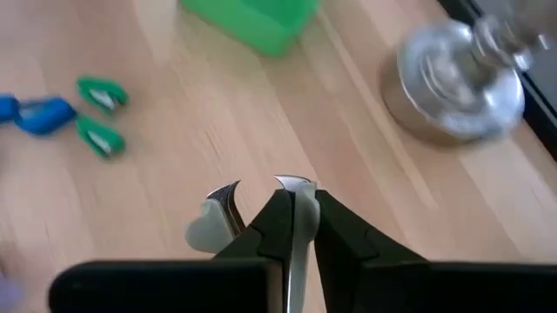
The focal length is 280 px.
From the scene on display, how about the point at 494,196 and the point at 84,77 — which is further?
the point at 494,196

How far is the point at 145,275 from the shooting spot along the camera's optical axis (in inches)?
1.34

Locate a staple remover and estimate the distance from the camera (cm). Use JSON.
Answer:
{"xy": [218, 216], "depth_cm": 11.6}

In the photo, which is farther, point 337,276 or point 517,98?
point 517,98

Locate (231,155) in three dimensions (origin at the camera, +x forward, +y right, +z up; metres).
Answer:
(0.250, -0.040, 0.002)

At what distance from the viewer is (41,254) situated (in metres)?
0.208

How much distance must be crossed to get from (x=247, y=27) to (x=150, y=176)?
157mm

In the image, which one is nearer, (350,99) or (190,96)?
(190,96)

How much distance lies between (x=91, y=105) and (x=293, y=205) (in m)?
0.235

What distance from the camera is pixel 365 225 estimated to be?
7.5 cm

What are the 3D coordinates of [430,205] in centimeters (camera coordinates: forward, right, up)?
(25.9, 14.1, -4.5)

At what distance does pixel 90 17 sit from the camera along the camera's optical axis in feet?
0.897

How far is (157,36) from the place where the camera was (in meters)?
0.276

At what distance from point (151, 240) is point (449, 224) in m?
0.258

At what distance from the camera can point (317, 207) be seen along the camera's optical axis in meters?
0.091

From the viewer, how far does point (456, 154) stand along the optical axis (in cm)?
27.8

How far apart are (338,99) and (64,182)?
25.1 cm

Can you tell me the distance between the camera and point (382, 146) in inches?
10.65
